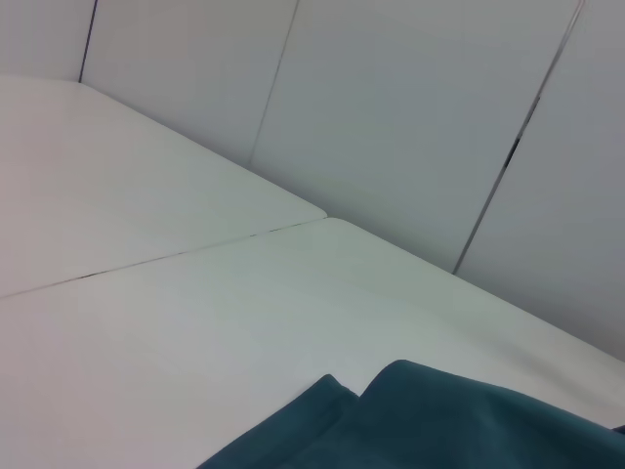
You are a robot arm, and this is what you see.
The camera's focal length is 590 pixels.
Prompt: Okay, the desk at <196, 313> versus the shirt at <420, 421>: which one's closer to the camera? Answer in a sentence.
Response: The nearer to the camera, of the desk at <196, 313> and the shirt at <420, 421>, is the shirt.

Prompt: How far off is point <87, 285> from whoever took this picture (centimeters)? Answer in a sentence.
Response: From where the picture was taken, point <87, 285> is about 49.7 centimeters away.

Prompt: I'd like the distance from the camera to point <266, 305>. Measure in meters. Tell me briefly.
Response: Point <266, 305> is at a depth of 0.568 meters.

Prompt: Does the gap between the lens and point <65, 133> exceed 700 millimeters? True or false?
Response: True.

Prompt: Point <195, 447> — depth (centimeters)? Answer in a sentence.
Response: Seen from the camera, point <195, 447> lies at a depth of 36.9 centimeters.

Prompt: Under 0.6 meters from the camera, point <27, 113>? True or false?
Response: False.

